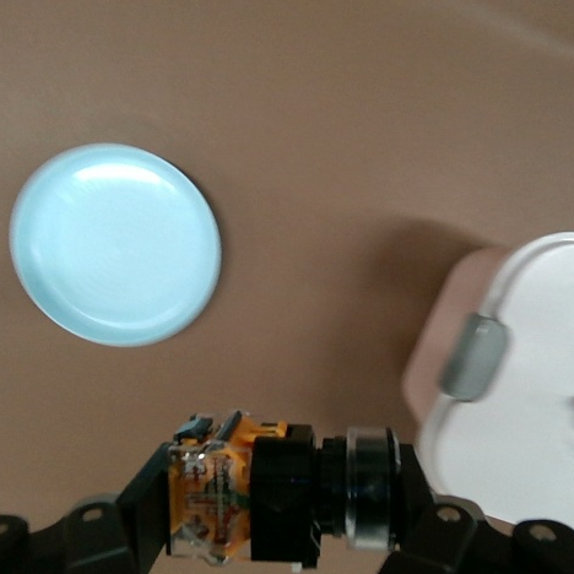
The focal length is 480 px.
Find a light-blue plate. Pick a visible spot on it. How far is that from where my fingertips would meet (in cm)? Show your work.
Where the fingertips would meet: pixel (285, 479), depth ≈ 16.4 cm
Light-blue plate: pixel (117, 244), depth ≈ 45.3 cm
Ahead = object depth - fingertip depth = 45.3 - 16.4 = 28.9 cm
Right of the fingertips ≈ -17.9 cm
Down from the fingertips ≈ -11.5 cm
Straight-line distance = sqrt(ahead^2 + right^2 + down^2) = sqrt(28.9^2 + (-17.9)^2 + (-11.5)^2) = 35.9 cm
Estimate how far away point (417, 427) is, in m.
0.537
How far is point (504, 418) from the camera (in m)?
0.369
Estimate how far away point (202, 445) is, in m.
0.137
